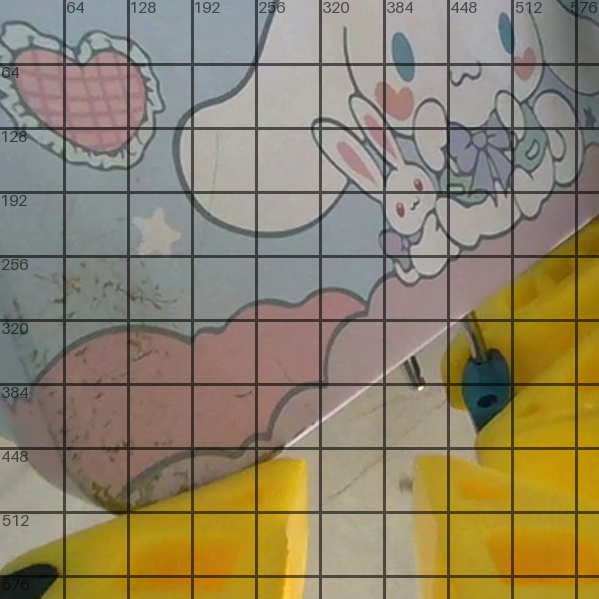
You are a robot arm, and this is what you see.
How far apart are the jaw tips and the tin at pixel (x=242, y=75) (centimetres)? 5.9
